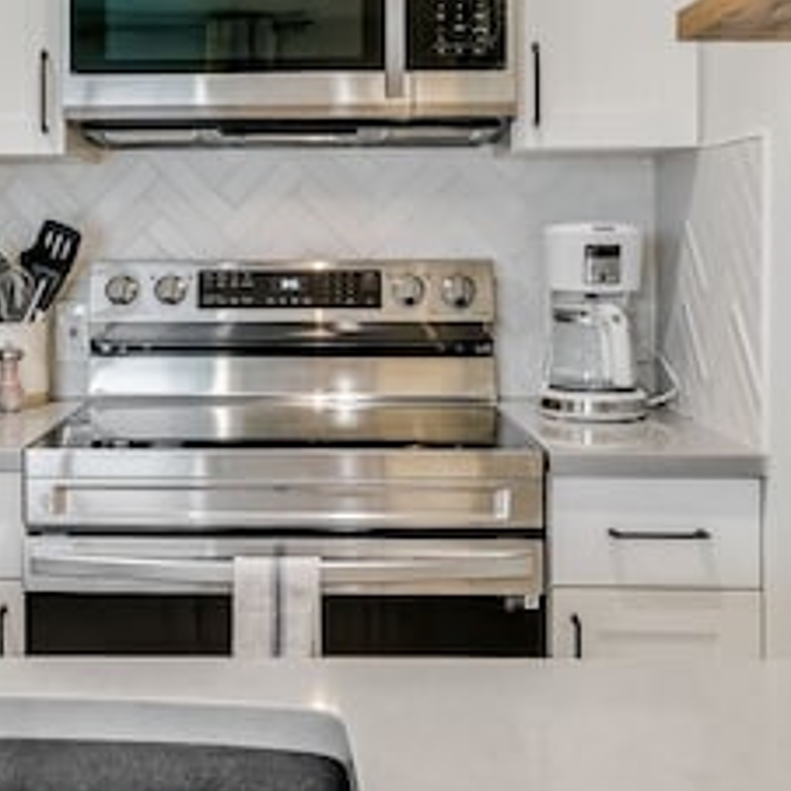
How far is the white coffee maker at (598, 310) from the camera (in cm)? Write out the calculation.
Edges: (600, 222), (598, 422)
True size: about 37.1 cm
Size in pixels = sqrt((600 - 598)^2 + (422 - 222)^2) = 200 px
Focal length: about 1310 px
Distance = focal length * true size / size in pixels = 1310 * 37.1 / 200 = 243.0 cm
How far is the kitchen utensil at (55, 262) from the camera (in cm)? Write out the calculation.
Edges: (71, 224), (27, 316)
True size: about 21.5 cm
Size in pixels = sqrt((71 - 27)^2 + (316 - 224)^2) = 102 px
Distance = focal length * true size / size in pixels = 1310 * 21.5 / 102 = 276.1 cm
